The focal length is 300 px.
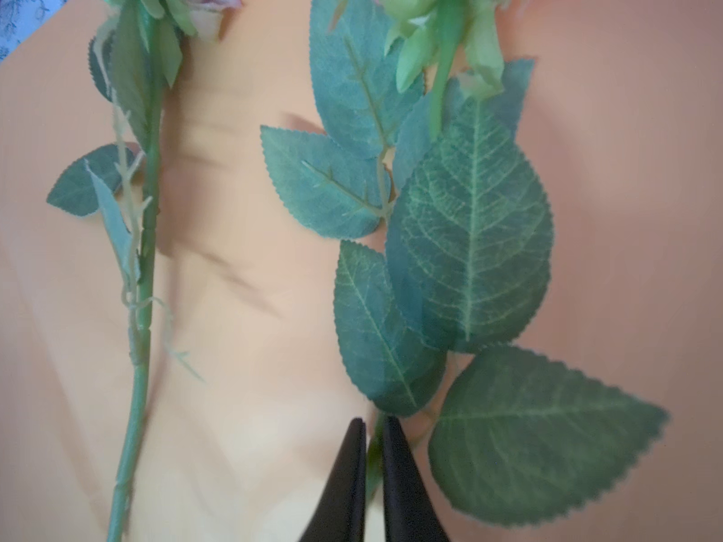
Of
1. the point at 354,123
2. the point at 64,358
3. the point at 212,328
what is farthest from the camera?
the point at 64,358

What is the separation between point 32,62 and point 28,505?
21.9cm

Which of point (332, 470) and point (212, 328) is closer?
point (332, 470)

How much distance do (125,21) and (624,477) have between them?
0.215 metres

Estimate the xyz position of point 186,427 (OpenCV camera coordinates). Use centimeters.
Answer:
(-6.9, 5.8, 12.6)

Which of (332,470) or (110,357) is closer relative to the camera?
(332,470)

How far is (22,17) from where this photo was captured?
0.619ft

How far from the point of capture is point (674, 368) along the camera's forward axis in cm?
7.6

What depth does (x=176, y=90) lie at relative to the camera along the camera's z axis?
141mm

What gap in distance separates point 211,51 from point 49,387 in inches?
6.60

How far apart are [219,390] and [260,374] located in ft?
0.066

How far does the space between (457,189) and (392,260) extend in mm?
26

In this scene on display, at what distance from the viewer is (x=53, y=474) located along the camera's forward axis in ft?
0.491

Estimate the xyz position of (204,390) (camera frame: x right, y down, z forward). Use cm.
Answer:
(-6.2, 4.4, 12.4)

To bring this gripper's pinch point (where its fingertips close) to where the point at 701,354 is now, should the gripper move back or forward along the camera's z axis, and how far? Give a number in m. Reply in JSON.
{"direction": "back", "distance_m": 0.021}

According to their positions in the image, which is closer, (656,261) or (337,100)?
(656,261)

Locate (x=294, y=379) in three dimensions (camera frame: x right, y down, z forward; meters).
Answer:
(-0.023, 0.036, 0.111)

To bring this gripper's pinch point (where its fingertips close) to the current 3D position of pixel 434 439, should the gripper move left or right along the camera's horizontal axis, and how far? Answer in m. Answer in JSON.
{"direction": "right", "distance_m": 0.018}

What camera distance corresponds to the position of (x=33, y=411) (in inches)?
6.20

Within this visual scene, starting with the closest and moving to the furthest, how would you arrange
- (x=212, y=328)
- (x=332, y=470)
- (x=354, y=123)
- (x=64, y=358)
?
(x=332, y=470) < (x=354, y=123) < (x=212, y=328) < (x=64, y=358)

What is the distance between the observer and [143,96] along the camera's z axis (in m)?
0.125

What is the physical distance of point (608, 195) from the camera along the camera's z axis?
8.2 centimetres

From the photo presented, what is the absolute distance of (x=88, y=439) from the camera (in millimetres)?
144

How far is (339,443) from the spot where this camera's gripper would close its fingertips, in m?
0.014

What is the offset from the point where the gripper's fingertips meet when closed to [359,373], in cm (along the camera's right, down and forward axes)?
(-0.3, -1.9, -0.2)

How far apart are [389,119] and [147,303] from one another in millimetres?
120

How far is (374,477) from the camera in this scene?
0.100 m
